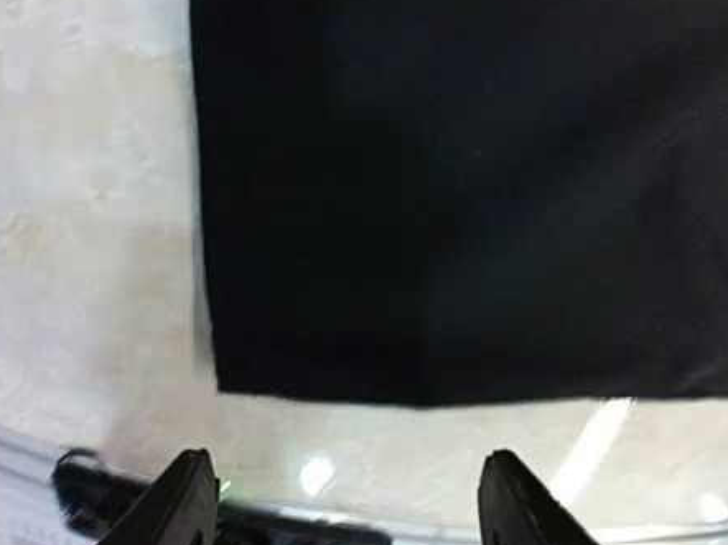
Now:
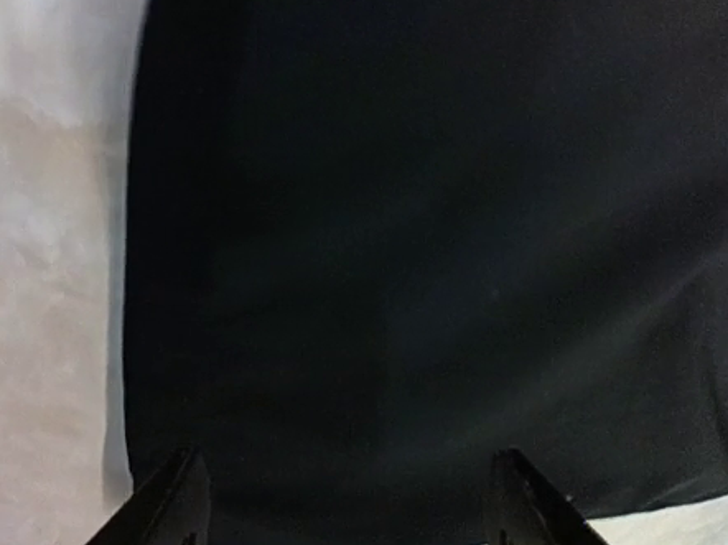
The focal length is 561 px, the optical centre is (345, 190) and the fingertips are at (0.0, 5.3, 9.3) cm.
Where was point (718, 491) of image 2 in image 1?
out of view
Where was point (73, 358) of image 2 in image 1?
[167, 228]
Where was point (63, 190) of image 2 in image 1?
[154, 99]
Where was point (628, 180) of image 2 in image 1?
[586, 52]
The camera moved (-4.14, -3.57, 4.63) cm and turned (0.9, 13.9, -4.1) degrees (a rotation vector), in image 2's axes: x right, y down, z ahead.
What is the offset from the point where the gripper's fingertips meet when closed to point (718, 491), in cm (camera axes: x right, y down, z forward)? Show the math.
Same point in image 1: out of view, so can't triangulate
Estimated depth ≈ 20.6 cm
Right of the camera ≈ 18.4 cm
Down from the camera ≈ 14.8 cm
From the fingertips = (right, down, depth) − fingertips = (18.4, 14.8, 20.6) − (0.0, 5.3, 9.3) = (18.4, 9.5, 11.3) cm
Is that point where the fingertips would close? no
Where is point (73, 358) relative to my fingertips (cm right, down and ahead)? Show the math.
Same point in image 1: (167, 228)
Lens distortion: too large to triangulate
Estimated depth ≈ 13.9 cm
Right of the camera ≈ -7.6 cm
Down from the camera ≈ 4.7 cm
From the fingertips = (right, down, depth) − fingertips = (-7.6, 4.7, 13.9) − (0.0, 5.3, 9.3) = (-7.6, -0.6, 4.6) cm
Is that point where the fingertips would close? no
